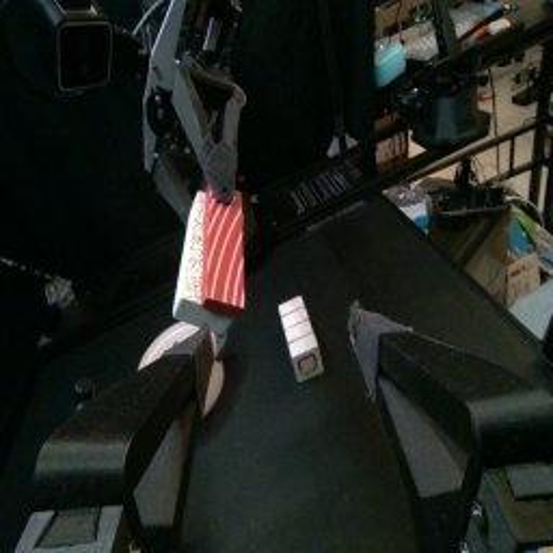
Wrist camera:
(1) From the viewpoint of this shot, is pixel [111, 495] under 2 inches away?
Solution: nope
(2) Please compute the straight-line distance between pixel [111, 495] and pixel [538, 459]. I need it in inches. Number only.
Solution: 3.6
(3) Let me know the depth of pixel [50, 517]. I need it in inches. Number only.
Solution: 2.7
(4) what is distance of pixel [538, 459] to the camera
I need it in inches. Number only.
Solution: 2.8
